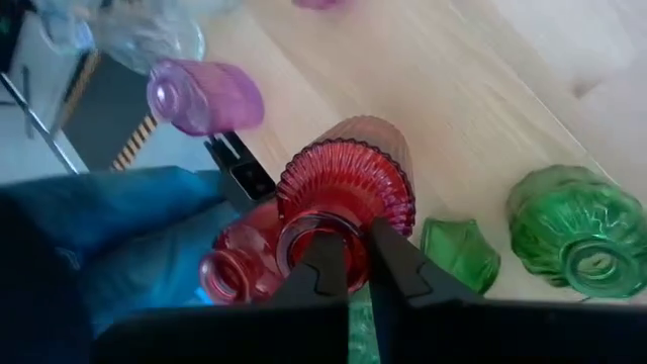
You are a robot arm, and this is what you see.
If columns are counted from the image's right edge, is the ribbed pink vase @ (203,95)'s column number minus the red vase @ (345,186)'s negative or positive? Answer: Positive
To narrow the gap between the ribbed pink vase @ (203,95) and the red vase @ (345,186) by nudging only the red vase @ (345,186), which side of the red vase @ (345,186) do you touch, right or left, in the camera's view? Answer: Right
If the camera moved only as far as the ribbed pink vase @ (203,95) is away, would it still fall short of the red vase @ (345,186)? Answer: No
